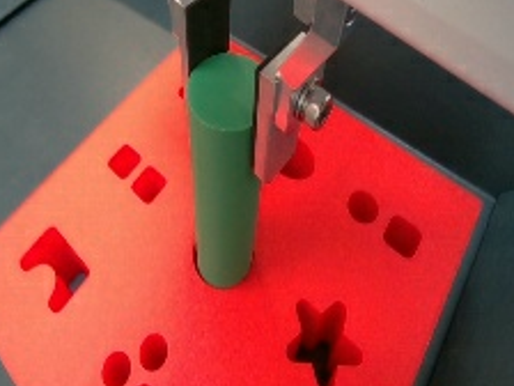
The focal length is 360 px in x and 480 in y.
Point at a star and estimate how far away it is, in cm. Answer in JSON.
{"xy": [322, 343], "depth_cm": 22.5}
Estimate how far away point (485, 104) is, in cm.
24.6
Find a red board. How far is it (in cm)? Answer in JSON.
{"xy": [306, 371], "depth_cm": 18.0}
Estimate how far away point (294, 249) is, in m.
0.209
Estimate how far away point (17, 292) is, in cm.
20.9
